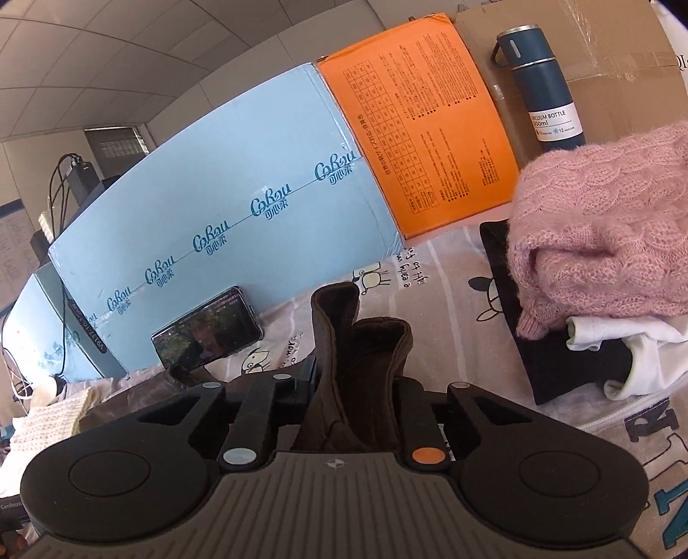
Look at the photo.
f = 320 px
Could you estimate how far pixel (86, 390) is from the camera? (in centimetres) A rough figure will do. approximately 42cm
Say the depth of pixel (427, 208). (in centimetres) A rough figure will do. approximately 43cm
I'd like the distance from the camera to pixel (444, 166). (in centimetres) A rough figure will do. approximately 40cm
